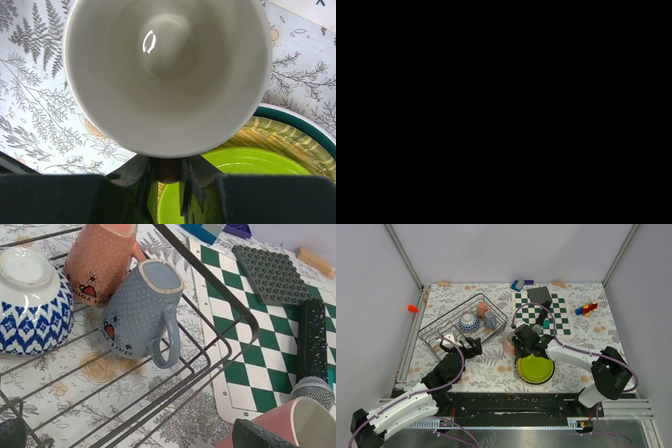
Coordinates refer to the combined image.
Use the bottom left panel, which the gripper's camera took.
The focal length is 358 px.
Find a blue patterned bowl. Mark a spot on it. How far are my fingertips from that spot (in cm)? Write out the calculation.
Where the fingertips would meet: pixel (126, 427), depth ≈ 14.9 cm
Blue patterned bowl: pixel (13, 301), depth ≈ 30.7 cm
Ahead = object depth - fingertip depth = 30.7 - 14.9 = 15.8 cm
Right of the fingertips ≈ -10.0 cm
Down from the fingertips ≈ -8.8 cm
Straight-line distance = √(ahead² + right² + down²) = √(15.8² + (-10.0)² + (-8.8)²) = 20.7 cm
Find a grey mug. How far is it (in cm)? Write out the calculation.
Pixel: (141, 308)
Opposite edges: (139, 358), (145, 261)
Span in the image = √((145 - 139)² + (358 - 261)²) = 97 px
Actual span ≈ 9.6 cm
Distance = focal length · actual span / span in the image = 358 · 9.6 / 97 = 35.4 cm
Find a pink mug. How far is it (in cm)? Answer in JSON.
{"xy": [103, 254], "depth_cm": 34.7}
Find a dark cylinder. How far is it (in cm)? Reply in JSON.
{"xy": [313, 337], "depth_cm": 51.6}
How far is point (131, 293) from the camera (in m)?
0.327
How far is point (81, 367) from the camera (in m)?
0.371
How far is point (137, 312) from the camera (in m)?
0.331
